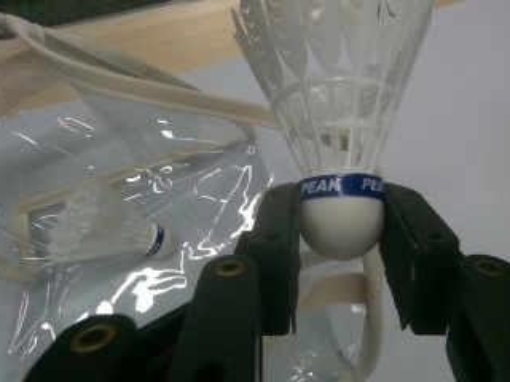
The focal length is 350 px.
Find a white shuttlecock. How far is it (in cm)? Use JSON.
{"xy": [101, 229], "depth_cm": 23.0}
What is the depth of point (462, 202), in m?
0.37
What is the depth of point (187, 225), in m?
0.31
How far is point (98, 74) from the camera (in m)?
0.15
